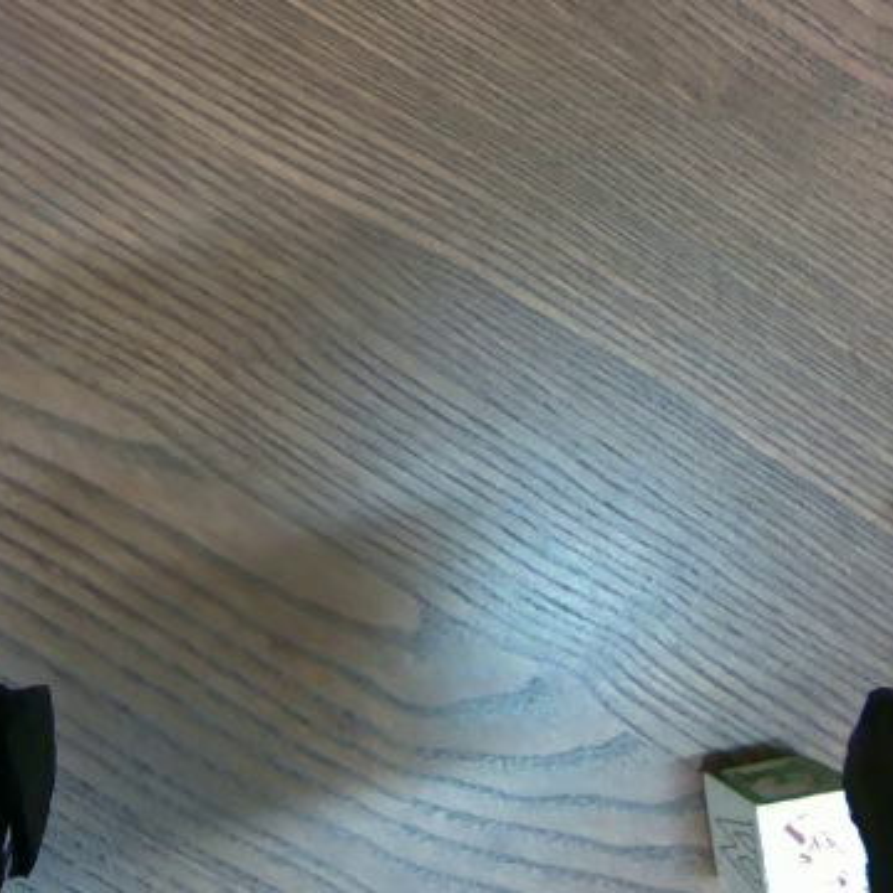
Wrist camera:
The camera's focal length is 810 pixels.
Question: How far forward until the jaws are level with the white cube seen at (790, 844)? Write numbers in words.
Answer: six centimetres

Question: Up or down from the gripper's aim in the wrist cam: how far to the white cube seen at (790, 844)? Write numbers in words.
Answer: down by ten centimetres

Question: Looking down from my wrist, is the white cube seen at (790, 844) off to my left? (Y/N)
Answer: N

